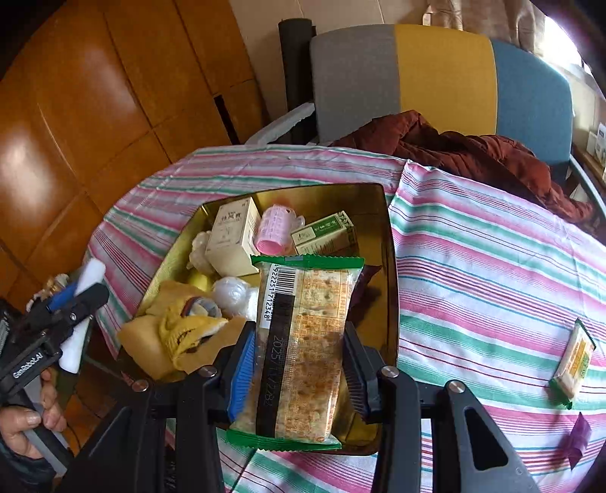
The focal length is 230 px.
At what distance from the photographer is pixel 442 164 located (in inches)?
14.79

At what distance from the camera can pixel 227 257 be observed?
0.863 feet

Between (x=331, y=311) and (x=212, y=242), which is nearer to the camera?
(x=331, y=311)

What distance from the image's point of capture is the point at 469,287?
205mm

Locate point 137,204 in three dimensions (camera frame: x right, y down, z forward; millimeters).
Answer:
(-507, -191, 595)

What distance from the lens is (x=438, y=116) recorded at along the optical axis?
59.8 cm

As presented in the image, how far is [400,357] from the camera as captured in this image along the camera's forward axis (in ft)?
0.601

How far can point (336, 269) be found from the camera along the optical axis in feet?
0.396

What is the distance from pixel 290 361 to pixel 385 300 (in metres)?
0.152

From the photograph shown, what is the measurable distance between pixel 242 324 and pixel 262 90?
1.488 metres

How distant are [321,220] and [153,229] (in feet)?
1.321

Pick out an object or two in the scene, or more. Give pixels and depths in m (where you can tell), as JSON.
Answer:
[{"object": "yellow cloth", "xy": [182, 334], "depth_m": 0.179}, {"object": "pink roller", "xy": [275, 228], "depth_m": 0.286}, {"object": "striped cloth", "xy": [492, 266], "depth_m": 0.210}, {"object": "purple wrapper", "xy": [580, 440]}, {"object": "green box", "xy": [326, 233], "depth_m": 0.257}, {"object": "cream box", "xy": [231, 235], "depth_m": 0.267}]

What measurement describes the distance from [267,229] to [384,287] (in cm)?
15.5

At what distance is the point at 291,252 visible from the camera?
0.942 ft

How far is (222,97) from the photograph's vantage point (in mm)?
945

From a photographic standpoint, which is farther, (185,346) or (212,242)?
(212,242)

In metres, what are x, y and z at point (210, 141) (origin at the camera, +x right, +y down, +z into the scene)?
(-0.443, -0.628, 1.004)
